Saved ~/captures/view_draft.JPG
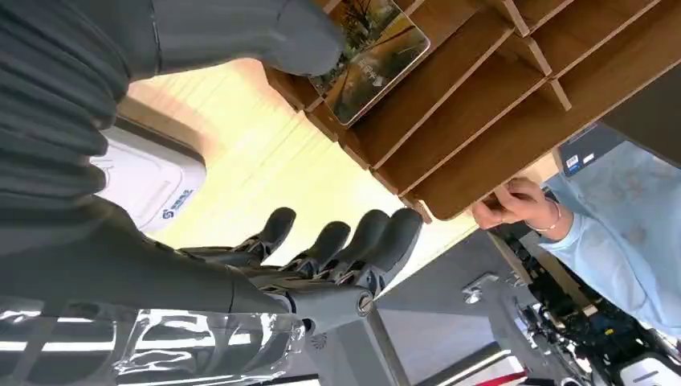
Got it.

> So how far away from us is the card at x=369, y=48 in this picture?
16.5 centimeters.
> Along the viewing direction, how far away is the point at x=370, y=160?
20.4 centimeters.
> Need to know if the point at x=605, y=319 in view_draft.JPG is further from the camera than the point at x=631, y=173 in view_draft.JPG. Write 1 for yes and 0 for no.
1
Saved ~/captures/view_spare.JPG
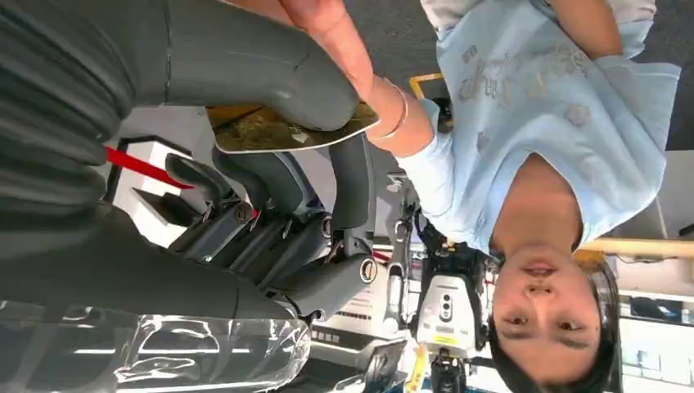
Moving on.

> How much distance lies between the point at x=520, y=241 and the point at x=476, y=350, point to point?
137.7 centimeters.
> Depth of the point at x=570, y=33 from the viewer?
61.4 centimeters.
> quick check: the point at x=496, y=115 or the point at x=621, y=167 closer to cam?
The point at x=621, y=167.
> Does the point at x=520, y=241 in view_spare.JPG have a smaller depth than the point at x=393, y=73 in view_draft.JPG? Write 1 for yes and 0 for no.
0
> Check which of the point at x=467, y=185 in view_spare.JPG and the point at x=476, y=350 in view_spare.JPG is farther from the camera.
The point at x=476, y=350 in view_spare.JPG.
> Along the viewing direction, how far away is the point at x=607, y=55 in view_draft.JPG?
19.3 centimeters.
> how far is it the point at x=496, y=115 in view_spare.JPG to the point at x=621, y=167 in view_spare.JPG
21.9 centimeters.
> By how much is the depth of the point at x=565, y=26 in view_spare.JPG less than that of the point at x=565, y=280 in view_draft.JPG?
133.0 centimeters.
